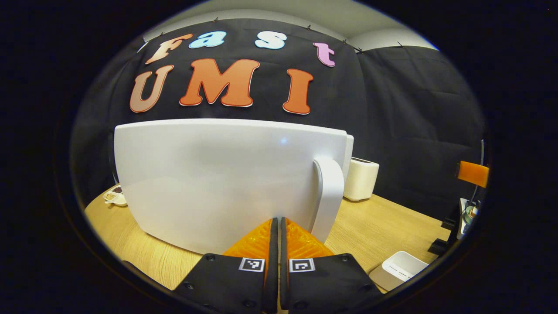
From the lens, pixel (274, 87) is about 63.0 cm away.
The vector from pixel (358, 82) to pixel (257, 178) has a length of 95.1 cm.
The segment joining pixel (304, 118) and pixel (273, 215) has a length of 62.2 cm.
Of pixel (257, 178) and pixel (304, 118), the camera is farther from pixel (304, 118).
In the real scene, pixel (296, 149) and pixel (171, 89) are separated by 74.1 cm, point to point.
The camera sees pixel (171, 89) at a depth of 45.8 cm.
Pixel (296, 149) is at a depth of 13.7 cm.
